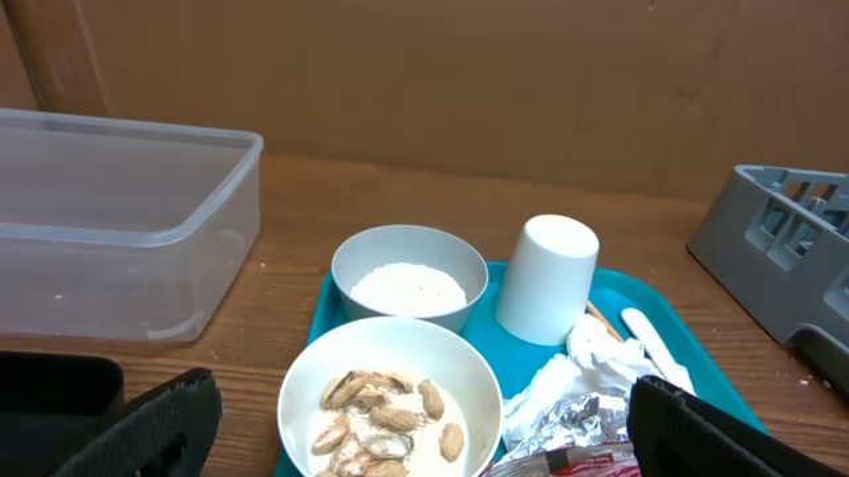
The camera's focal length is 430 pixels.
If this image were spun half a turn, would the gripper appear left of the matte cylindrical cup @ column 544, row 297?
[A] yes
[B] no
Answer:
[B] no
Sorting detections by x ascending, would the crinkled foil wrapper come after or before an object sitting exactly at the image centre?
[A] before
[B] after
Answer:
[B] after
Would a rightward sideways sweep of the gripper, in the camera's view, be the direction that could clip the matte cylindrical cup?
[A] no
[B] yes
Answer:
[B] yes
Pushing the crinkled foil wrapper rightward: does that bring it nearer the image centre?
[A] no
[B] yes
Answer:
[A] no
